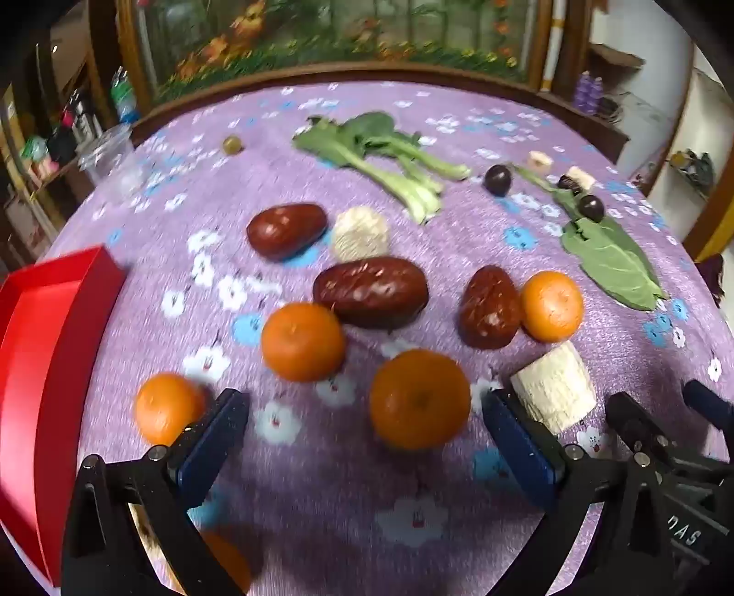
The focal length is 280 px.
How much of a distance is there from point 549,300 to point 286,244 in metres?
0.135

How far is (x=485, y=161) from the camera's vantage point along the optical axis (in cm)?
23.8

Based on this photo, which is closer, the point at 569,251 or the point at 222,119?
the point at 569,251

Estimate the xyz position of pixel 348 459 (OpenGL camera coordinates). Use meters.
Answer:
(-0.007, -0.059, -0.098)

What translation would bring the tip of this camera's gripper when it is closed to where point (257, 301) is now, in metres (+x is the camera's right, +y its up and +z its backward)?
(-0.057, 0.039, -0.009)

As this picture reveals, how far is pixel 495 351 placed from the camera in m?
0.124

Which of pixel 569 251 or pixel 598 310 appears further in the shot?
pixel 569 251

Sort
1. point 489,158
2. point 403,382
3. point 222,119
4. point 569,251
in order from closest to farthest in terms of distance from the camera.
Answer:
1. point 403,382
2. point 569,251
3. point 489,158
4. point 222,119

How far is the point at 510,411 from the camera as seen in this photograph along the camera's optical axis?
86mm

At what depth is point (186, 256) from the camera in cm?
16.2

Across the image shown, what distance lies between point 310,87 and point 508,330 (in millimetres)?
551

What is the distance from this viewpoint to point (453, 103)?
1.193ft

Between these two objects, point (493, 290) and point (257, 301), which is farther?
point (257, 301)

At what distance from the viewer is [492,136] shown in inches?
11.33

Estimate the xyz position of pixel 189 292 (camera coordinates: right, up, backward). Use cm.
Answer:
(-10.5, 1.0, -14.5)

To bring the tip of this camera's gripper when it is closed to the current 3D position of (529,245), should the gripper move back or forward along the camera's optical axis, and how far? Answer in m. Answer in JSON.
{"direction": "forward", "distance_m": 0.027}

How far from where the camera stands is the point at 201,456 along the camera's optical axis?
0.067 metres

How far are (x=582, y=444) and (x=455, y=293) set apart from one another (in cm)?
10.5

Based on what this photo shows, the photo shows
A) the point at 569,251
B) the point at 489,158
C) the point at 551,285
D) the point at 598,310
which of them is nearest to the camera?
the point at 551,285

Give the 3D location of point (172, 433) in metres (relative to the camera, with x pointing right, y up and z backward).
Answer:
(-0.075, -0.048, -0.082)

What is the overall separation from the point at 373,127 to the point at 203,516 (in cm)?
31.2

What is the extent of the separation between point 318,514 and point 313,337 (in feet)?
0.229

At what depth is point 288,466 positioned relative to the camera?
3.77 inches

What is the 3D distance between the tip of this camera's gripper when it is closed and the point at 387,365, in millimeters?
39

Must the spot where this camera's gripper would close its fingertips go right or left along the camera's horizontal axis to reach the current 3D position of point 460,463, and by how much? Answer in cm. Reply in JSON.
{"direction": "right", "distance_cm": 3.8}

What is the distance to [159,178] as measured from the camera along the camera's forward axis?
0.243 meters

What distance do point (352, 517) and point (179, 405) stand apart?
0.079 metres
